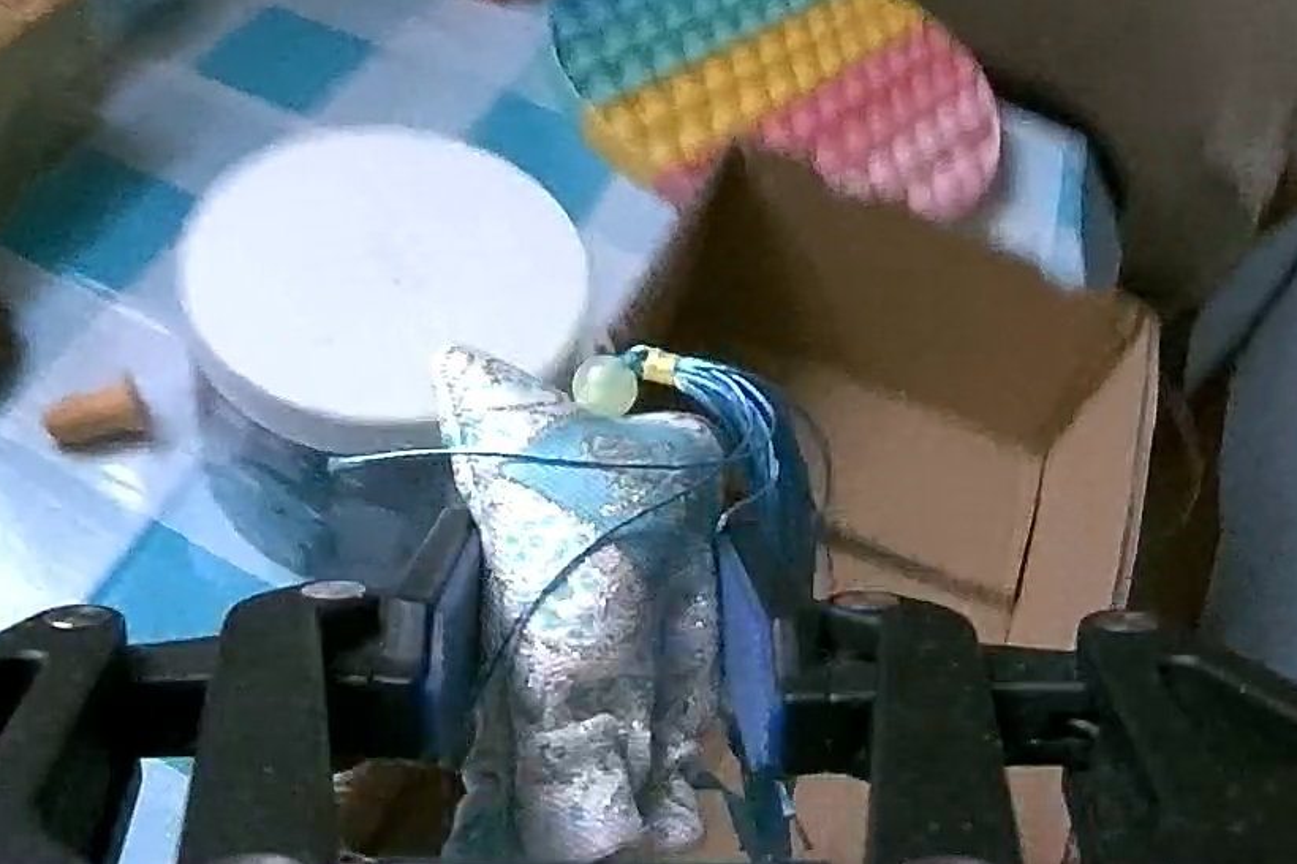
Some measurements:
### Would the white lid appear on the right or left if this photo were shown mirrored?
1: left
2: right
2: right

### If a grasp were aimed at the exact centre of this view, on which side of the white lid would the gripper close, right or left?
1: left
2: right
2: right

